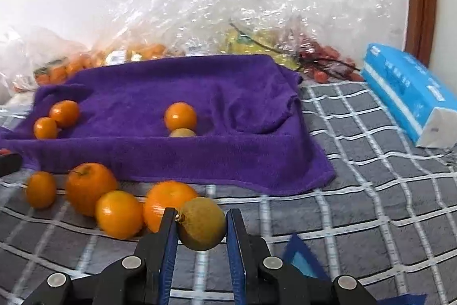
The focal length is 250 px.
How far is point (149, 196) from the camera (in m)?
0.16
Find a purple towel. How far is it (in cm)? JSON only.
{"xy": [252, 141], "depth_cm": 18.2}
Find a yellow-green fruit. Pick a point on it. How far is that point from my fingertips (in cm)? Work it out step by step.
Where the fingertips would meet: pixel (204, 221), depth ≈ 12.9 cm
Yellow-green fruit: pixel (200, 217), depth ≈ 10.9 cm
Forward = object depth - fingertip depth = 10.9 - 12.9 = -2.0 cm
Right of the fingertips ≈ -0.2 cm
Down from the fingertips ≈ -0.7 cm
Total distance = √(forward² + right² + down²) = √((-2.0)² + (-0.2)² + (-0.7)²) = 2.1 cm
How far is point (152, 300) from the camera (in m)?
0.06
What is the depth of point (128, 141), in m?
0.20
